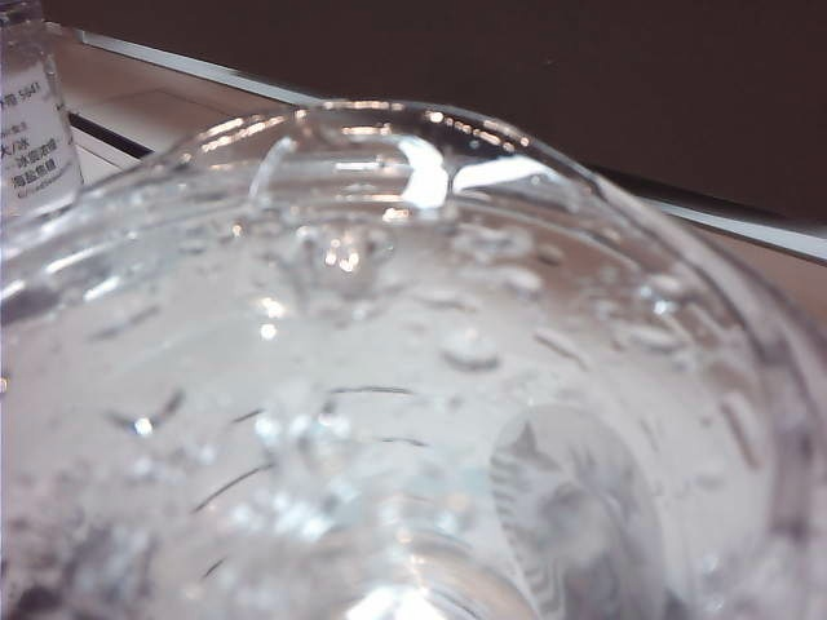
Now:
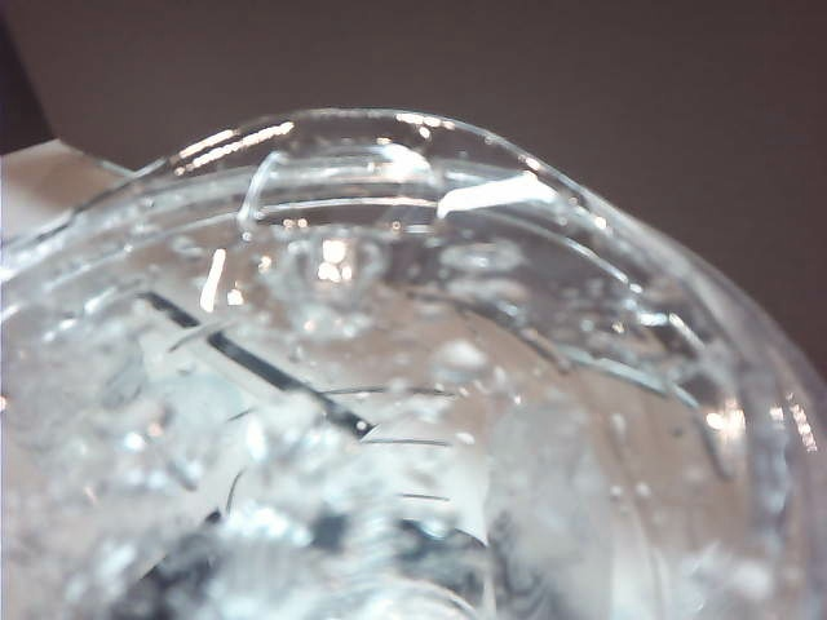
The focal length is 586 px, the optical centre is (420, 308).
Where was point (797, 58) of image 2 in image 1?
out of view
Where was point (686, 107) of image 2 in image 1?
out of view
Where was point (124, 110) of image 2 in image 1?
out of view
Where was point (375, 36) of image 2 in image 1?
out of view
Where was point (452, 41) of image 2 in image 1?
out of view
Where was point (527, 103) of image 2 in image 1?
out of view
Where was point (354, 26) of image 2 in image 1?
out of view
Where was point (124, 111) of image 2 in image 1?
out of view
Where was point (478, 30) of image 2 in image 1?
out of view
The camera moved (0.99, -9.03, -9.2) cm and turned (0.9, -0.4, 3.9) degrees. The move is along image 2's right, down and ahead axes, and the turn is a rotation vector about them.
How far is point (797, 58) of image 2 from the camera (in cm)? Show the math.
In image 1: out of view, so can't triangulate
Estimated depth ≈ 22.6 cm
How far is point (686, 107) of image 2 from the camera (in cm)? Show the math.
In image 1: out of view, so can't triangulate
Estimated depth ≈ 26.3 cm
